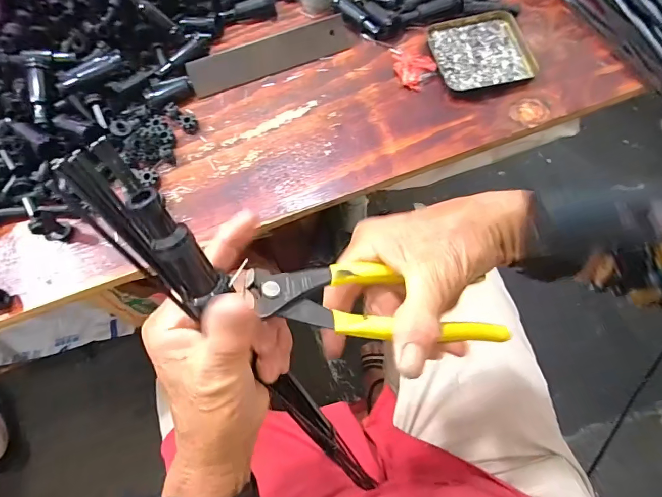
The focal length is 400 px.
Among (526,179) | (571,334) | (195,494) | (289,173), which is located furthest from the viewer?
(526,179)

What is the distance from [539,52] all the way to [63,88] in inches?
19.34

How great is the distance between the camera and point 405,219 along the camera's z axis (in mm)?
251

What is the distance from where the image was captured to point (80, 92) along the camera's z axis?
0.397 m

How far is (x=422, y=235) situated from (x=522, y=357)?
30.3cm

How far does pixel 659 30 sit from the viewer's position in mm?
400

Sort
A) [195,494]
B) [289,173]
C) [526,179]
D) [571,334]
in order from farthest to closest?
[526,179]
[571,334]
[289,173]
[195,494]

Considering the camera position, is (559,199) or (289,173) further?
(289,173)

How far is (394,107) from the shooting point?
0.407m

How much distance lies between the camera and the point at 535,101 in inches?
15.76

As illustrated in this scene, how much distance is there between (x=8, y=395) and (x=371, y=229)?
1223mm

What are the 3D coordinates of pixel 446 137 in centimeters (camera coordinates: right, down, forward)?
(11.6, -11.1, 39.5)

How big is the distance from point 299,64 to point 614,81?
33.2 centimetres

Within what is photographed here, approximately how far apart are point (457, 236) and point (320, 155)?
0.201m

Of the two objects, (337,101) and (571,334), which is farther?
(571,334)

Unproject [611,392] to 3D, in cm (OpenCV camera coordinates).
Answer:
(68.0, 34.8, 96.8)

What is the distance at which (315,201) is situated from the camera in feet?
1.240

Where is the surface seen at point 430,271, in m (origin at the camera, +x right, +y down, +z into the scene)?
(0.057, 0.013, 0.225)

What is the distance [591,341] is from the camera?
38.67 inches

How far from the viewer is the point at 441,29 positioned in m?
0.431

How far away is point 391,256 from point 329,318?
5.4 cm

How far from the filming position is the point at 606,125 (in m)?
1.177
